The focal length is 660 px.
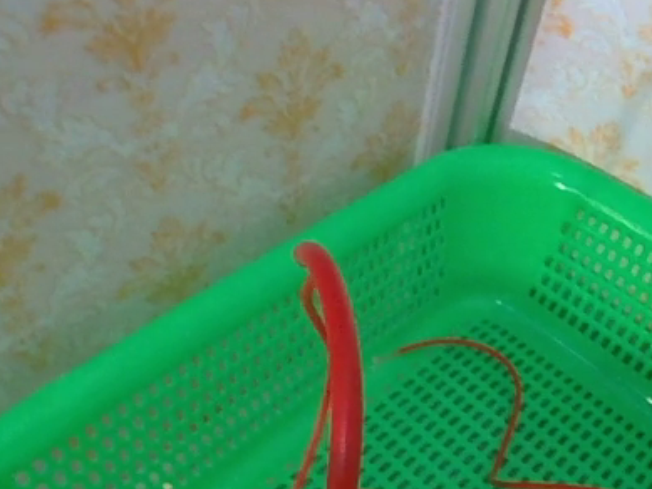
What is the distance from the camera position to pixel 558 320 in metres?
0.385

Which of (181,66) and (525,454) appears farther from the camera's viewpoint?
(525,454)

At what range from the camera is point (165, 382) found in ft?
0.886

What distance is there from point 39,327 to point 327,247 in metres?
0.129

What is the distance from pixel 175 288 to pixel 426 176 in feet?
0.462

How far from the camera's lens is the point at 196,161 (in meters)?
0.279

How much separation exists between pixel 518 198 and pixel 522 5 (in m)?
0.098

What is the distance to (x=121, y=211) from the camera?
264 mm

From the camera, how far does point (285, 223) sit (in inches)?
13.68

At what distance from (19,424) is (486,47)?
28.0 cm

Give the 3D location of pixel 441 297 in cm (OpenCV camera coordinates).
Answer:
(7.0, 3.2, 39.5)

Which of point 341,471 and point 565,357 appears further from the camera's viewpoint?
point 565,357

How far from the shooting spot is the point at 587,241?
1.178 ft

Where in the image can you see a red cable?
(341, 391)

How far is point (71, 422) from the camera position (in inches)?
9.61

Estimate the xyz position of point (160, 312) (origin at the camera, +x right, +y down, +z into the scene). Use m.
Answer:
(-0.079, 0.033, 0.315)

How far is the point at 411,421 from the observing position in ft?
1.136
